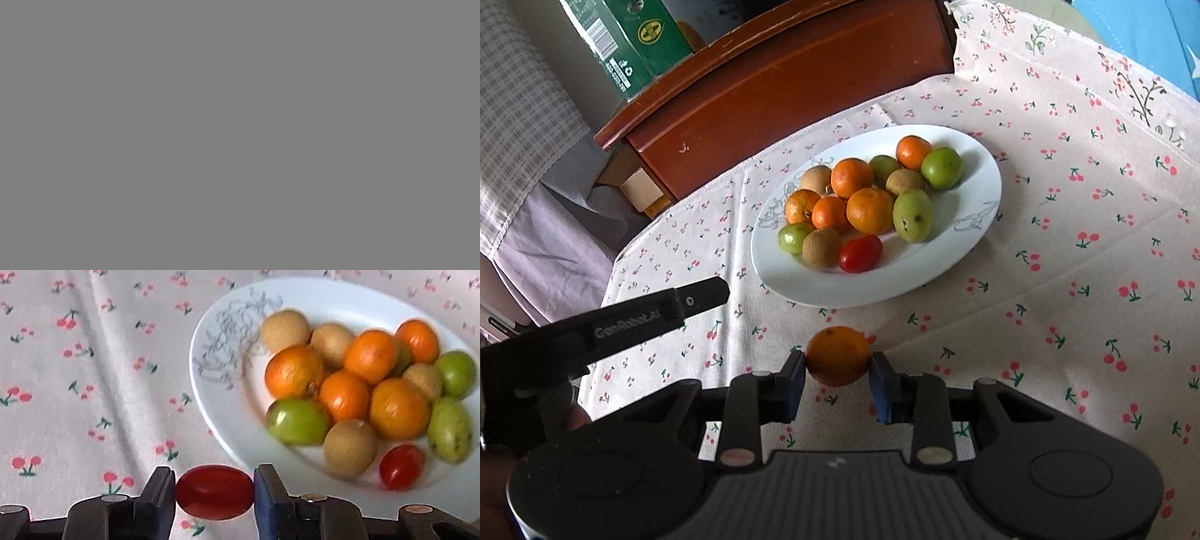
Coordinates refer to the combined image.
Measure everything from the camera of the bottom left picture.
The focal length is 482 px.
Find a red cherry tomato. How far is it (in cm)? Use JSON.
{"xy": [214, 491], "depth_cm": 13.9}
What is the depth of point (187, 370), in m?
0.272
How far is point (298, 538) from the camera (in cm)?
10.0
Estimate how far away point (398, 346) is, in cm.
26.0
